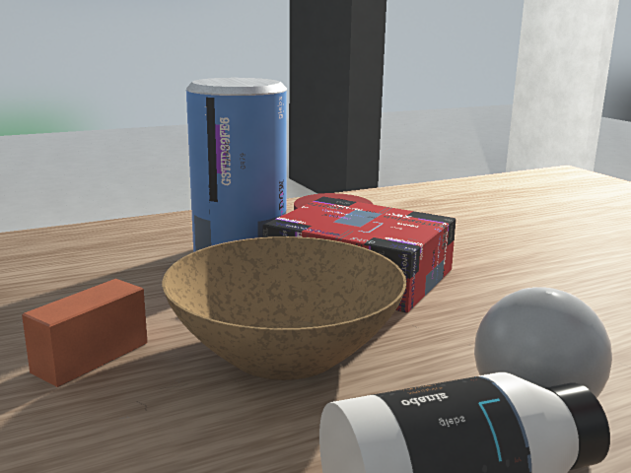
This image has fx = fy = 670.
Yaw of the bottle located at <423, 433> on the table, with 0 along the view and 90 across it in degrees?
71
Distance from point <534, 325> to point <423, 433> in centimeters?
8.5
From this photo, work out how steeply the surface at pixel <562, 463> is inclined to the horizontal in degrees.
85
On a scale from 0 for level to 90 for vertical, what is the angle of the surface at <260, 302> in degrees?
46
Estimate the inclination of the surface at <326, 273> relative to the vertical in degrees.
35
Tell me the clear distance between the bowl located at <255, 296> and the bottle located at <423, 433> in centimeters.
4.7
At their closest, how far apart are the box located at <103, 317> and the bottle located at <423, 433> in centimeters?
13.7
